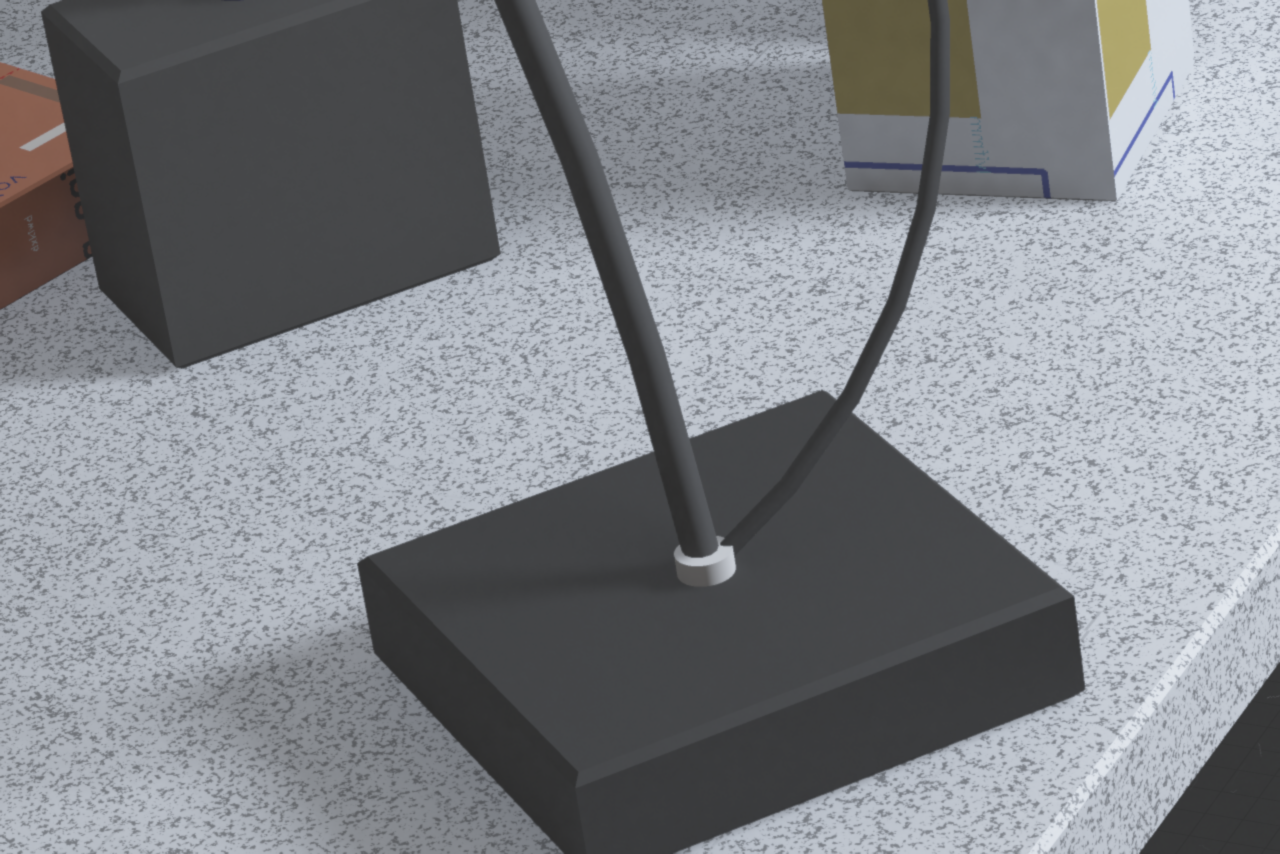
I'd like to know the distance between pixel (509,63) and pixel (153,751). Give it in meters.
0.32 metres.
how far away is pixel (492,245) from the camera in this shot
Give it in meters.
1.38 metres.
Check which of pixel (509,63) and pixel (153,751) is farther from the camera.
Pixel (509,63).
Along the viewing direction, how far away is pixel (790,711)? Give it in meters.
1.14 metres.
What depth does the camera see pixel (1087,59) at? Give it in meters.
1.34 metres.
